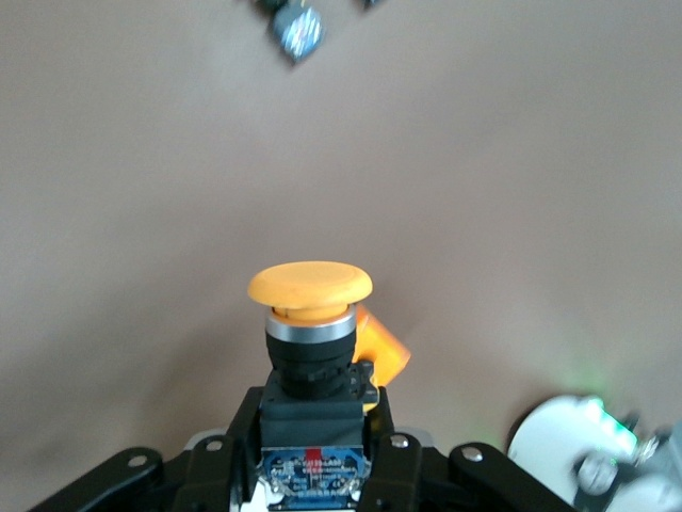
Q: Could you estimate how far the yellow button @ (308,286) is from the camera? In cm, please. Format: JSON
A: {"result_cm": 13.1}
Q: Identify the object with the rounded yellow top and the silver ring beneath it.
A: It is a mushroom-shaped push button.
Q: the surface at (63,331) further from lens than the surface at (172,448)
Format: JSON
A: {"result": false}
Q: The surface at (363,123) and the surface at (659,269): which is further from the camera? Format: JSON
A: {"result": "surface at (659,269)"}
Q: I'd like the distance from the camera to the surface at (418,70). In cm, please. Format: JSON
A: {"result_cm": 43.1}
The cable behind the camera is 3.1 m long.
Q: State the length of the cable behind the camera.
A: 3.1 m
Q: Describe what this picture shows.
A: A yellow mushroom-shaped push button with a circuit board below it sits between the black parts of a gripper, above a plain grayish-beige surface with a few other objects near the edges.
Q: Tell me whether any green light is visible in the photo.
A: Yes, there is a green glow at the lower right.
